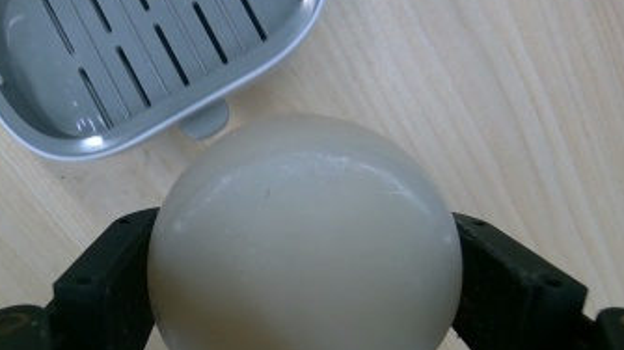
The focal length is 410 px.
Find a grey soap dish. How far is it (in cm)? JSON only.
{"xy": [101, 64], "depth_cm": 15.1}
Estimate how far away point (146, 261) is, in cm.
8.5
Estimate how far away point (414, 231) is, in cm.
7.5
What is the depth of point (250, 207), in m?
0.073
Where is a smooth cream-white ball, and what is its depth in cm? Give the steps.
Location: (304, 267)
Opposite edges: (149, 265), (461, 265)
Span in the image = 461 − 149 = 312 px
Real span ≈ 6.2 cm
Depth = focal length × real span ÷ span in the image = 410 × 6.2 ÷ 312 = 8.1 cm
